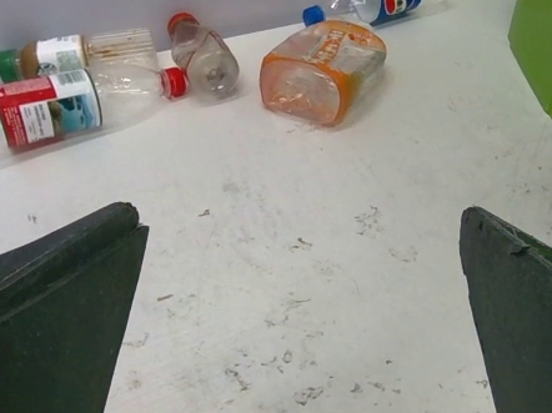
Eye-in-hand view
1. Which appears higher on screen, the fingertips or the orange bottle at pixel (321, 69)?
the orange bottle at pixel (321, 69)
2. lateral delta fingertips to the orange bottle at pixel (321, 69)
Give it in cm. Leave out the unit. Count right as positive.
+0.6
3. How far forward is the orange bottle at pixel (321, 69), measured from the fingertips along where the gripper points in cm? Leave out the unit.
34.5
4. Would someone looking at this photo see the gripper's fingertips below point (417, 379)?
no
